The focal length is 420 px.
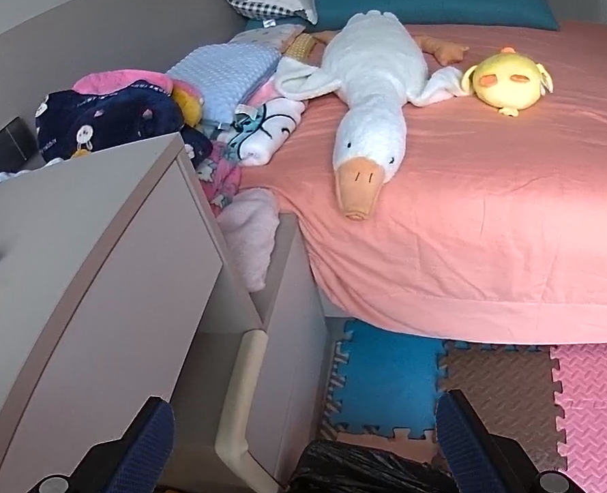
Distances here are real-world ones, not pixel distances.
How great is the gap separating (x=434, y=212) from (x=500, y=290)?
240 mm

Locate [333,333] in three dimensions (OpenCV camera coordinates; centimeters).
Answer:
(8.0, 23.0, 108.9)

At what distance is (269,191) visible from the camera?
78.2cm

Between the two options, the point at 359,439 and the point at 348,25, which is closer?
the point at 359,439

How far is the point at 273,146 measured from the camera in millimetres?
857

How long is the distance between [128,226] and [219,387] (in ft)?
0.989

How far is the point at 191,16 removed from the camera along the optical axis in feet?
4.359

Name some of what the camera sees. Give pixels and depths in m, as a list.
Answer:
- pink sheet [578, 216]: 0.665 m
- yellow chick plush [510, 80]: 0.844 m
- white goose plush [374, 107]: 0.777 m

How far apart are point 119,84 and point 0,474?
699 mm

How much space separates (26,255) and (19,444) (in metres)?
0.173

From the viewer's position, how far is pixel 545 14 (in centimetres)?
140.8

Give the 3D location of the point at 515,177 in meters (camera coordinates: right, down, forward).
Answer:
(0.391, -0.136, 0.703)

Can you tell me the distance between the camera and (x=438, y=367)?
954mm

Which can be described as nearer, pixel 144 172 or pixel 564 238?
pixel 144 172

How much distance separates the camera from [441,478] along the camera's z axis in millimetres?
571

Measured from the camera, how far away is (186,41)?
130.0 cm

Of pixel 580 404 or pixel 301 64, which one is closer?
pixel 580 404

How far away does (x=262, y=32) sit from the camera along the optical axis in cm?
152.1
